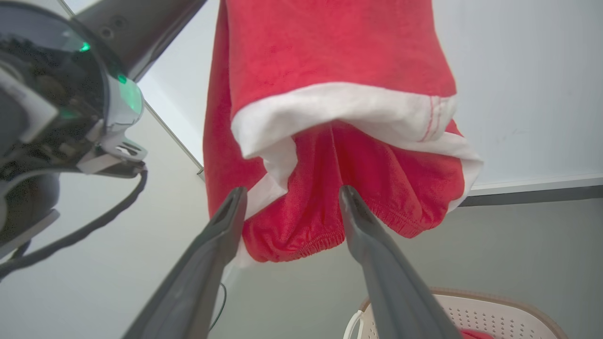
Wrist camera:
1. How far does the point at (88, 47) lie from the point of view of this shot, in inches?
3.9 in
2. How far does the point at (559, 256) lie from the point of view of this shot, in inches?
16.8 in
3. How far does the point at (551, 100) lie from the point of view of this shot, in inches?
16.0 in
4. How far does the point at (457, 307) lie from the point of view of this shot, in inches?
15.6 in
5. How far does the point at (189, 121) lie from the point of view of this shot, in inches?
34.1 in
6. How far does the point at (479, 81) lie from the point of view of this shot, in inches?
17.2 in
